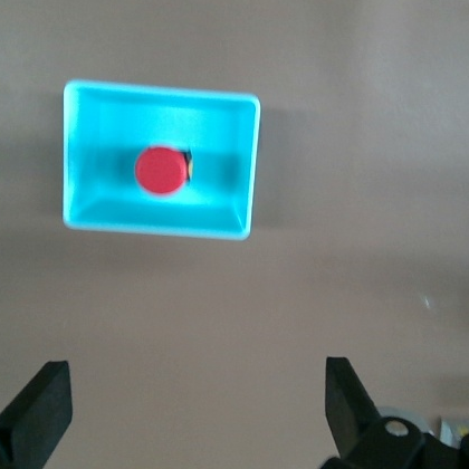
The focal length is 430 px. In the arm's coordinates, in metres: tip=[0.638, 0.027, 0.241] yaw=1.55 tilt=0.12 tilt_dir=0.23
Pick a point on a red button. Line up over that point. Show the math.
Red button: at (161, 166)
Going straight down, the gripper lands at: (207, 237)
Error right in the picture ≈ -0.032 m
Error up in the picture ≈ 0.058 m
Picture right, in the arm's axes = (cos(yaw), sin(yaw)) = (cos(1.55), sin(1.55)) = (0.021, 1.000)
Picture up, in the arm's axes = (-sin(yaw), cos(yaw)) = (-1.000, 0.021)
Move = error right × picture right + error up × picture up = -0.032 × (0.021, 1.000) + 0.058 × (-1.000, 0.021) = (-0.059, -0.031) m
Goal = tip + move = (0.638, 0.027) + (-0.059, -0.031) = (0.579, -0.004) m
Length of the move = √((-0.059)² + (-0.031)²) = 0.067 m
Lined up before the move (within 0.02 m)? 0.067 ≥ 0.02, so no
